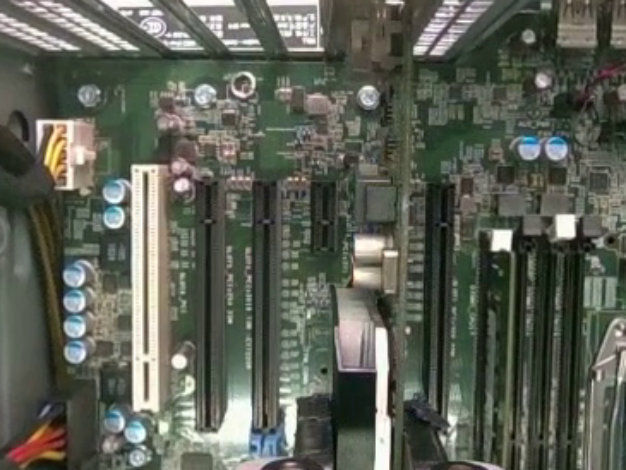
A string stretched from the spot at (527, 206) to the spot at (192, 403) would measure 14 cm.
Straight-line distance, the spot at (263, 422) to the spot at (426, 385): 6 cm.
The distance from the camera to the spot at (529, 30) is 23 cm.
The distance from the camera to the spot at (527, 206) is 24 cm.
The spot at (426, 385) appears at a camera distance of 24 cm.
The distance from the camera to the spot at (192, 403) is 25 cm.
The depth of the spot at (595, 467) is 25 cm.
